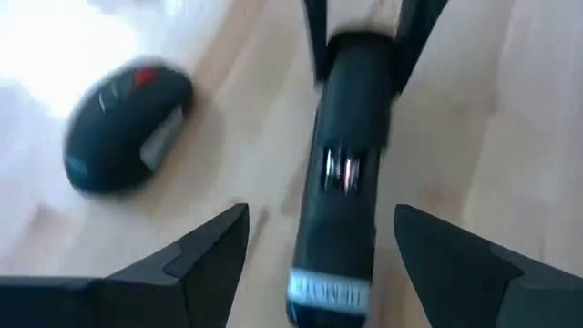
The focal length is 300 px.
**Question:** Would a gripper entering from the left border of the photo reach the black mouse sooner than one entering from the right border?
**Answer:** yes

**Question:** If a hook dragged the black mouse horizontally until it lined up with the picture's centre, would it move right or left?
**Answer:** right

